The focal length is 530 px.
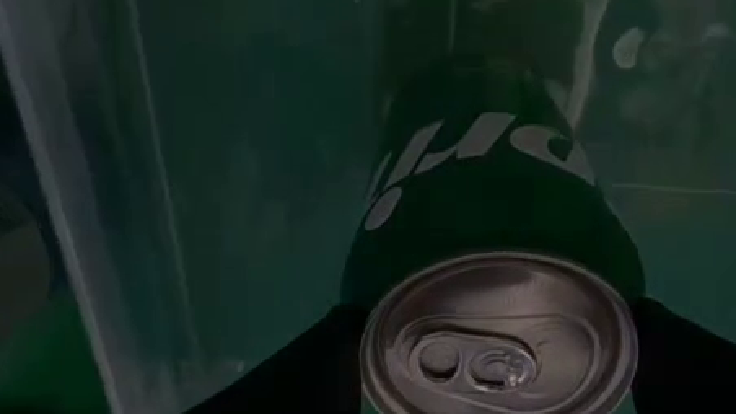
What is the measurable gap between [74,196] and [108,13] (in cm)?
6.8

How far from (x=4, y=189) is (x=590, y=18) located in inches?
7.44

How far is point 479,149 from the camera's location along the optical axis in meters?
0.11

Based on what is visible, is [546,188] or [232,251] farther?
[232,251]

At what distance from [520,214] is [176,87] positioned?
158mm

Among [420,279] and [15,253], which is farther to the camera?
[15,253]

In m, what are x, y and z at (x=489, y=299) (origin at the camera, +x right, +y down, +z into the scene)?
(0.022, 0.017, 0.094)

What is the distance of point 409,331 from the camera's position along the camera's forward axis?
3.86 inches

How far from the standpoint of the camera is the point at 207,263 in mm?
238

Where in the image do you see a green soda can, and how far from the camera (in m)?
[479, 186], 0.102 m

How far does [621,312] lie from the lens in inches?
3.56

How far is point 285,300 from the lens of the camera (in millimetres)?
243

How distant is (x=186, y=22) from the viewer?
0.654 feet

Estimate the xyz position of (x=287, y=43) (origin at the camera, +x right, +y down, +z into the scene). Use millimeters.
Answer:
(-28, -58, 197)

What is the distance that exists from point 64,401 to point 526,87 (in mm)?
283

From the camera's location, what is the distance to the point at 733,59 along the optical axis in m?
0.17

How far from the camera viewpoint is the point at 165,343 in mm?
259

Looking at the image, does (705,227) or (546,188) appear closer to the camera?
(546,188)
